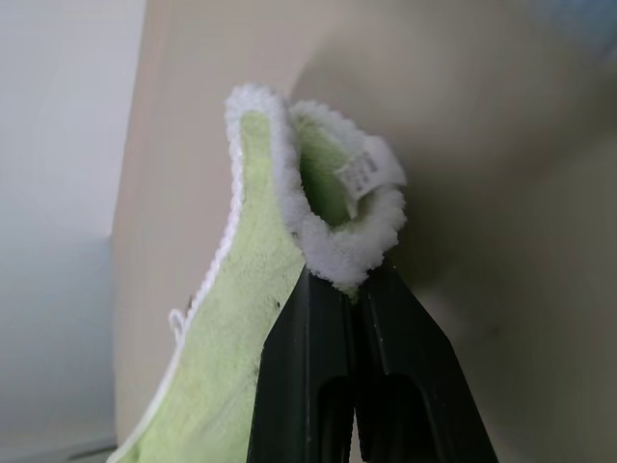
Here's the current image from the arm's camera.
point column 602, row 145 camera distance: 7.0 centimetres
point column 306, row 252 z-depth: 7.3 centimetres
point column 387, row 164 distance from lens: 8.6 centimetres
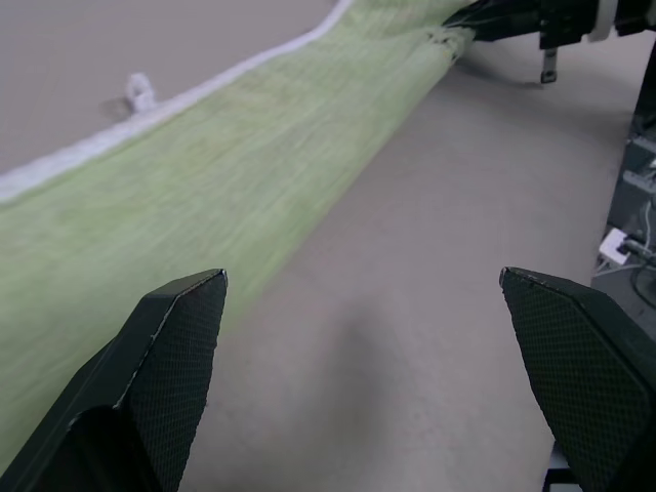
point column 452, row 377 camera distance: 14.4 centimetres
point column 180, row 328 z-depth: 7.3 centimetres
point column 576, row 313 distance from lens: 7.1 centimetres
